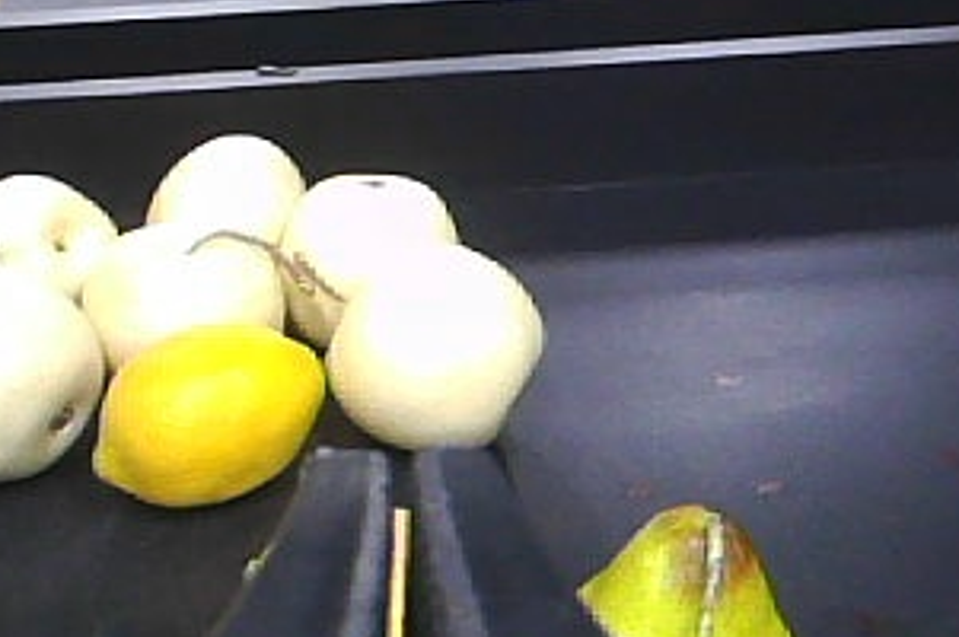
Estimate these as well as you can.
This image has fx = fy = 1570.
Operator: Give me the depth of the lemon near 215,406.
[A] 116cm
[B] 82cm
[C] 58cm
Robot: C
Operator: How wide should I open the fingers to get around the lemon near 215,406?
[A] 17cm
[B] 12cm
[C] 8cm
Robot: C
